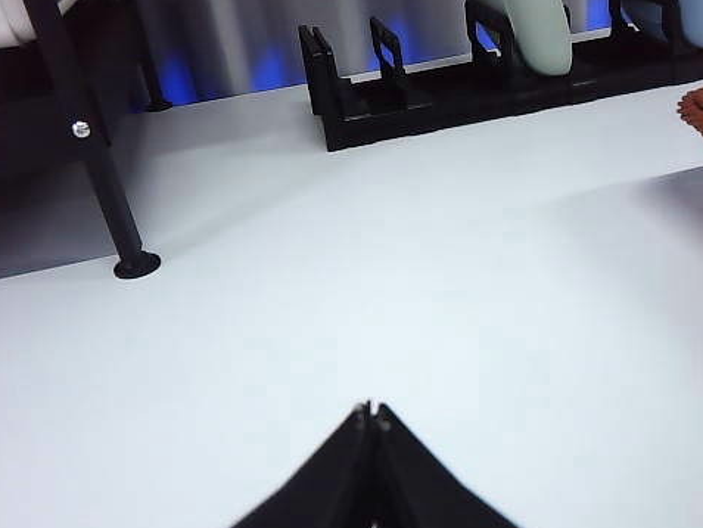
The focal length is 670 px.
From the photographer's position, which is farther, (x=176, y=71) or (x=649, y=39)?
(x=176, y=71)

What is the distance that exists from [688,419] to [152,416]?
9.00 inches

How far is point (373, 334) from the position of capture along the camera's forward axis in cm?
33.6

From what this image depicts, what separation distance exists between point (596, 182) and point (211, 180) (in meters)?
0.289

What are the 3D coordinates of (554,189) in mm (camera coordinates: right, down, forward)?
(135, -49, 442)

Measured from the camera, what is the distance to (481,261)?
0.379 m

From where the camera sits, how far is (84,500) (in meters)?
0.269

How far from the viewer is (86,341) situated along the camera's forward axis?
365 millimetres

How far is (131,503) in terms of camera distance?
0.264 m

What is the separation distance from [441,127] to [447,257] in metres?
0.210

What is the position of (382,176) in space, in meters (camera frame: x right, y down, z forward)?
(0.023, -0.065, 0.500)

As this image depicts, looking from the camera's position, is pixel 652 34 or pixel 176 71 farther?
pixel 176 71

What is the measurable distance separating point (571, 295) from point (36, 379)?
27.5 centimetres

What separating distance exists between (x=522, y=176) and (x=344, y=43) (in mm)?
376

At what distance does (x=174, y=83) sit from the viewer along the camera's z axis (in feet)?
2.570

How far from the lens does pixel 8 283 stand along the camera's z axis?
43.5 centimetres

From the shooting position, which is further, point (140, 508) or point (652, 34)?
point (652, 34)

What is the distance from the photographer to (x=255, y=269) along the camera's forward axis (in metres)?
0.409

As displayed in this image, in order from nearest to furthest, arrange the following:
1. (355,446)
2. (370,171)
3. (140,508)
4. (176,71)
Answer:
(355,446) < (140,508) < (370,171) < (176,71)

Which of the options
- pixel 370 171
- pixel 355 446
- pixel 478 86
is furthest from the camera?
pixel 478 86

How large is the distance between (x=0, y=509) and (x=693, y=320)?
1.022ft

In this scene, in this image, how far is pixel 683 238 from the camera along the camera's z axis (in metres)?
0.370

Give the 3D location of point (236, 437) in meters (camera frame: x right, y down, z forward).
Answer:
(-0.049, 0.075, 0.287)
